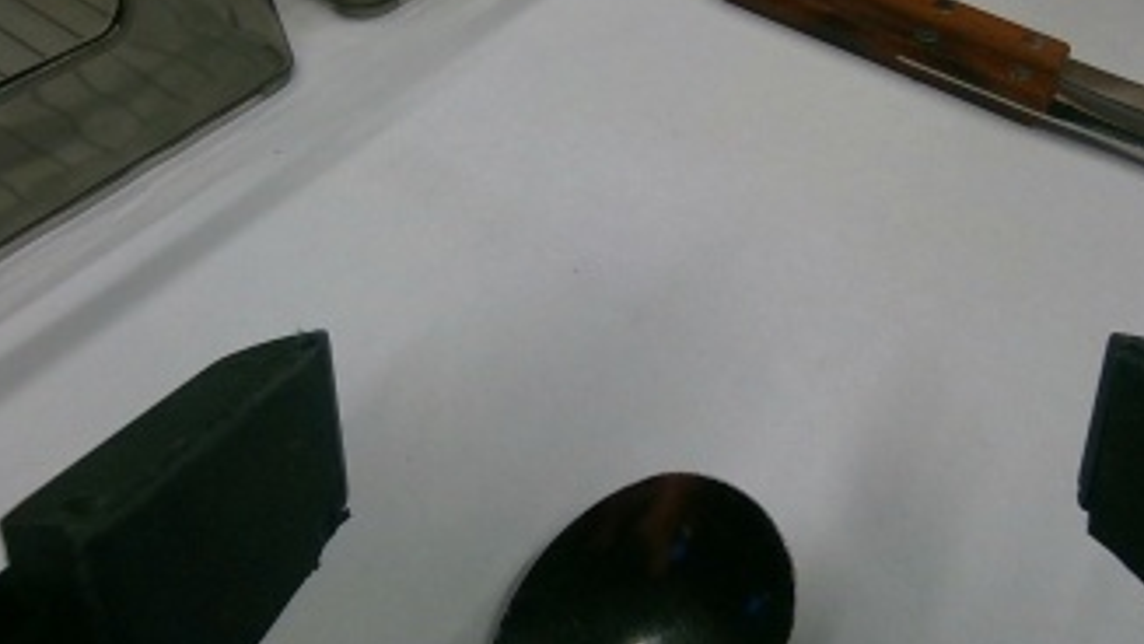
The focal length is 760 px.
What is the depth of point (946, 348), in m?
0.159
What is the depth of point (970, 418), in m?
0.149
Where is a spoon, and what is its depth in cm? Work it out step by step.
Location: (638, 607)
Edge pixels: (512, 600), (792, 600)
Size in pixels = 792 - 512 = 280 px
True size ≈ 4.2 cm
Distance = focal length × true size / size in pixels = 760 × 4.2 / 280 = 11.4 cm
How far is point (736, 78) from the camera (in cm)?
20.9
